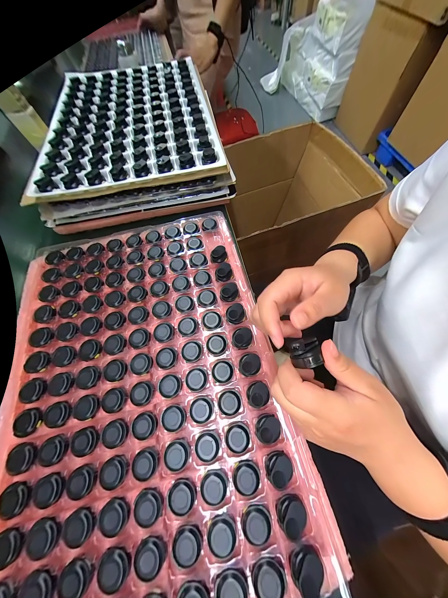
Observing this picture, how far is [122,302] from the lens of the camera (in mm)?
304

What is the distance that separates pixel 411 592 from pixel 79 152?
1.057 metres

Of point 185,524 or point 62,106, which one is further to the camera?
point 62,106

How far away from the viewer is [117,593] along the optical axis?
0.177 metres

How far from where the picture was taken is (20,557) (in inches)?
7.45

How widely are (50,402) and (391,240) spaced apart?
0.530m

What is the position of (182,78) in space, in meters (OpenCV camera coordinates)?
(-0.104, -0.550, 0.473)

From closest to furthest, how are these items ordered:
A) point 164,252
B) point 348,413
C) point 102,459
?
1. point 348,413
2. point 102,459
3. point 164,252

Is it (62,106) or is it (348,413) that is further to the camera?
(62,106)

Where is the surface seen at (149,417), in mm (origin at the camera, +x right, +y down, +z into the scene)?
(-92, 147, 236)

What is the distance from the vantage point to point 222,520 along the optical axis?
0.193 meters

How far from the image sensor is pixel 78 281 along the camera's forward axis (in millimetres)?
321

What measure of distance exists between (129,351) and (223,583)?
0.251 m

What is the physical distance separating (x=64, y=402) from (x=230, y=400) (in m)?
0.217

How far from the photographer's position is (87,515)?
0.199 meters

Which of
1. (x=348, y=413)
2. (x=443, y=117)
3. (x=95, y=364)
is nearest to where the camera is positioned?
(x=348, y=413)

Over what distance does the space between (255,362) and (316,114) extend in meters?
2.114

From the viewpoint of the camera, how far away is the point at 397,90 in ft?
3.480

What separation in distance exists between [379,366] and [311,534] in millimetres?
210

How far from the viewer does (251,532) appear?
0.617ft

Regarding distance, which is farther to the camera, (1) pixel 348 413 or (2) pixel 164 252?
(2) pixel 164 252

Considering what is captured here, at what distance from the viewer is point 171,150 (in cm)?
37.6

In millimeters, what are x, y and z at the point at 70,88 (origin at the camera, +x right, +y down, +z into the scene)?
(-393, -537, 484)
